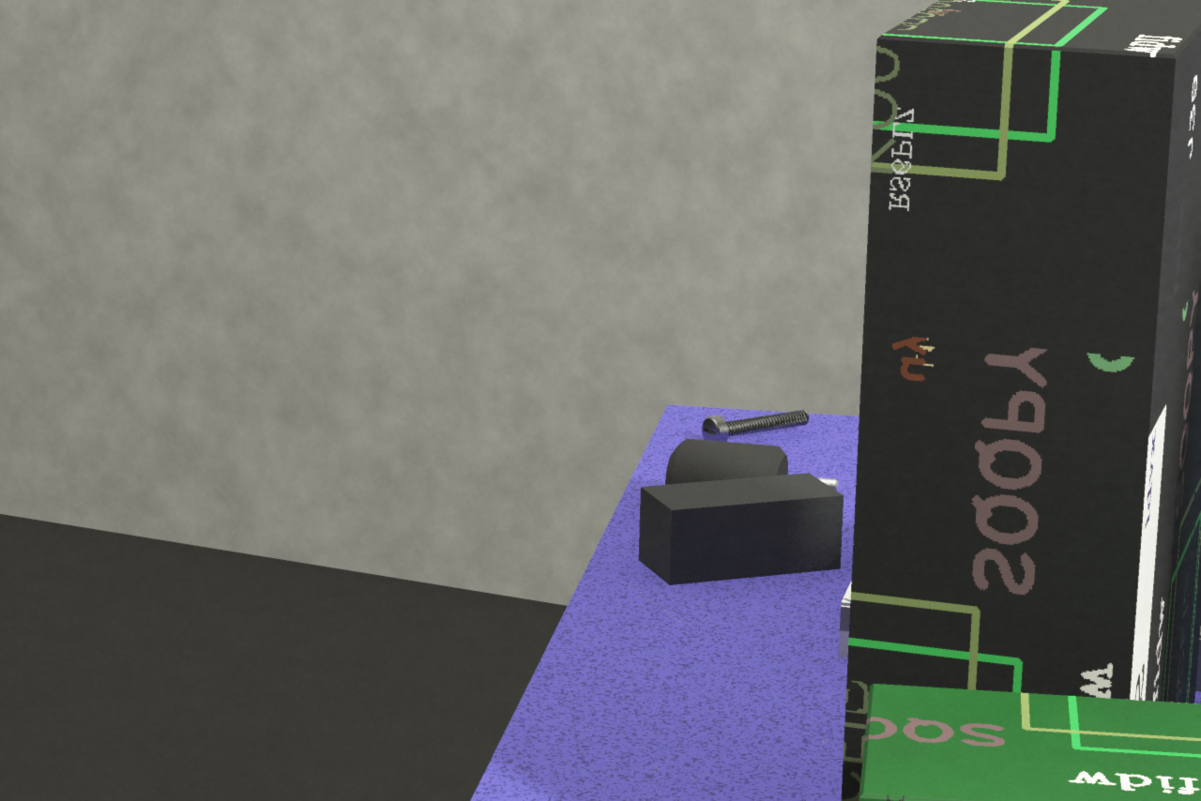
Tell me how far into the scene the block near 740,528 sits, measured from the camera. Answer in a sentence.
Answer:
The block near 740,528 sits 99.8 cm from the camera.
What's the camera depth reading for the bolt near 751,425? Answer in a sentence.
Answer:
The distance between the lens and the bolt near 751,425 is 116.2 cm.
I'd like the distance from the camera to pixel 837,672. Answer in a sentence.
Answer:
In this image, the depth of pixel 837,672 is roughly 91.9 cm.
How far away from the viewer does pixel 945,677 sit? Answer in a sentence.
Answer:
Seen from the camera, pixel 945,677 lies at a depth of 70.5 cm.
